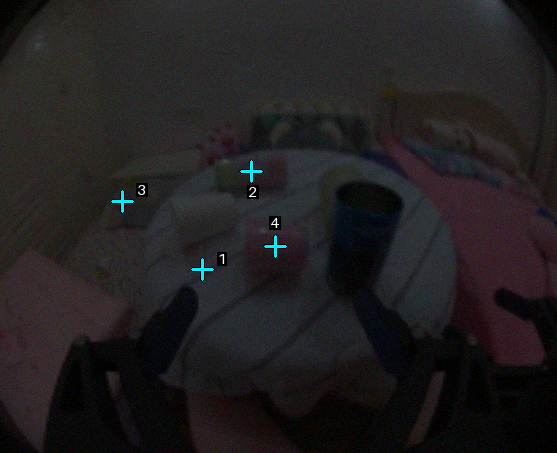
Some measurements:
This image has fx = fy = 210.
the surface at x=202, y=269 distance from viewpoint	258 mm.
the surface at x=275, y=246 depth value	220 mm.
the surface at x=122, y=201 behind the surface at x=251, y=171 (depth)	680 mm.
